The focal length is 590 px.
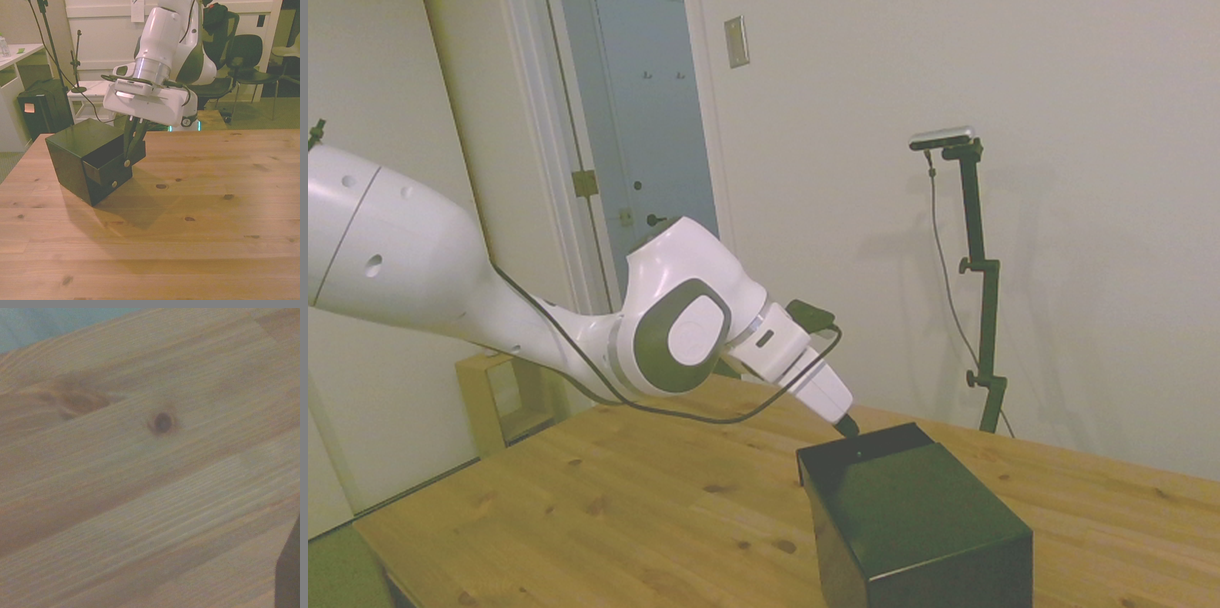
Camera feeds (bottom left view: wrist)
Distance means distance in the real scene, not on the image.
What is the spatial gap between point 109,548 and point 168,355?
17.9 centimetres

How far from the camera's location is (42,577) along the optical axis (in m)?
0.336

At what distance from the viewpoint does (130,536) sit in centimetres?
35.7

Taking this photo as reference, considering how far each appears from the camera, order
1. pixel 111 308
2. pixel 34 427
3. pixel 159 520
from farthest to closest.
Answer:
pixel 111 308
pixel 34 427
pixel 159 520

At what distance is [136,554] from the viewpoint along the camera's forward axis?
1.146 ft

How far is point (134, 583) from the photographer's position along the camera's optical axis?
33.7 cm

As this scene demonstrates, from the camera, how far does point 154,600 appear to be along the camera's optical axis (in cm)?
33.2

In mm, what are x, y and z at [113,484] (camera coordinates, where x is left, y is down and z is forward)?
(24, 17, 381)

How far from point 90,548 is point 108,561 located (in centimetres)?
1.3

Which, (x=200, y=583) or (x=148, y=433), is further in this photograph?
(x=148, y=433)

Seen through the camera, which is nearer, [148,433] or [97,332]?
[148,433]

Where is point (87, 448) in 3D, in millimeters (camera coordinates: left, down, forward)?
(42, -6, 399)

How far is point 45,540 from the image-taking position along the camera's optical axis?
352 millimetres

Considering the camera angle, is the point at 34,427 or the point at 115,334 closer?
the point at 34,427

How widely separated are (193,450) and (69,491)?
9.0 centimetres

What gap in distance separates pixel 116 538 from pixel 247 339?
21.5 centimetres

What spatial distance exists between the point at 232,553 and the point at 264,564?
20mm

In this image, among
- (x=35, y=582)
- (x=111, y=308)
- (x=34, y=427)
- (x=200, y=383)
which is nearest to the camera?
(x=35, y=582)

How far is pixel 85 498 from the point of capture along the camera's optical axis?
0.373 metres

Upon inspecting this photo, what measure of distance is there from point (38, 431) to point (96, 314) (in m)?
0.514

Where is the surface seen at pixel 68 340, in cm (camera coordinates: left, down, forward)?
(6.4, -9.3, 46.7)

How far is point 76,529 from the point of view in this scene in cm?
35.8

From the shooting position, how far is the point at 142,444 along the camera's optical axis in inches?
15.89
